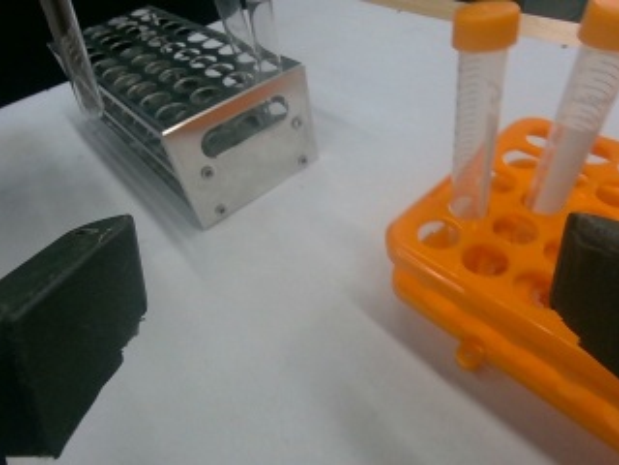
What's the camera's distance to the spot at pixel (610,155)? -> 7.8 in
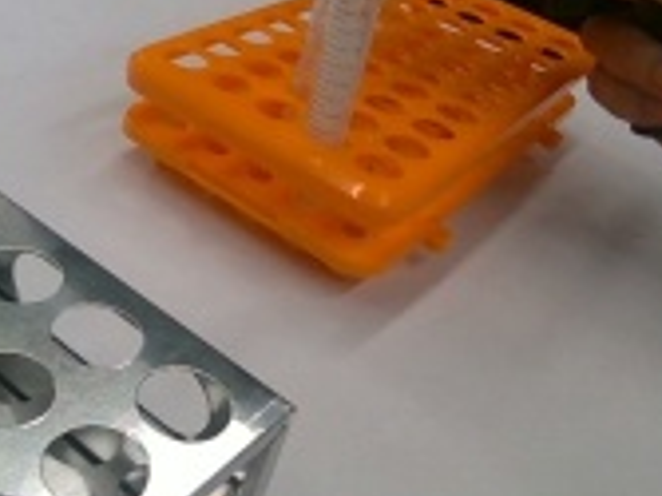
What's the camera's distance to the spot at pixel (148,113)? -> 13.6 in
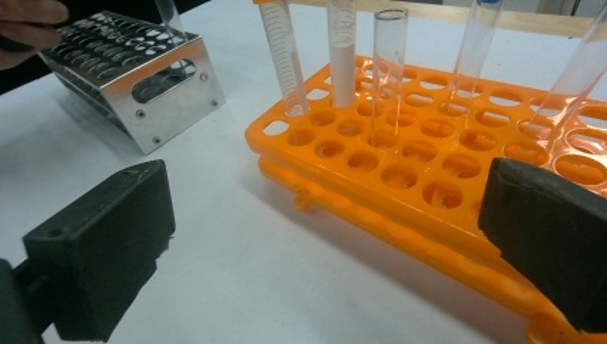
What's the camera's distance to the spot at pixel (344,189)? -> 6.6 in
